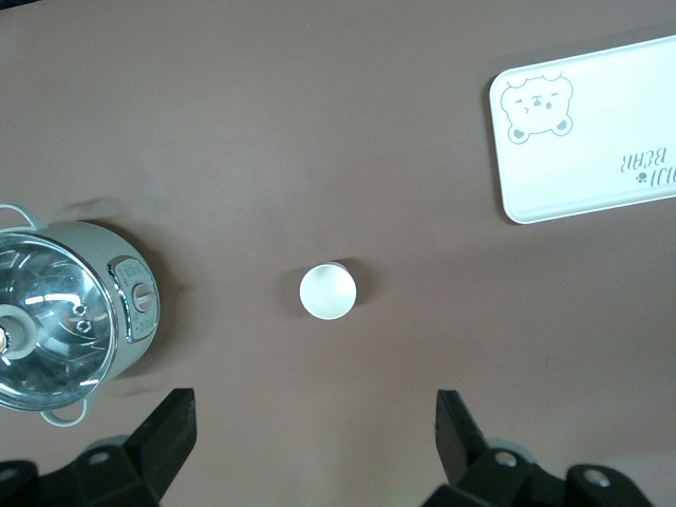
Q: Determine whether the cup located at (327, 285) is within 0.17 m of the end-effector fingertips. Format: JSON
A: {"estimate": false}
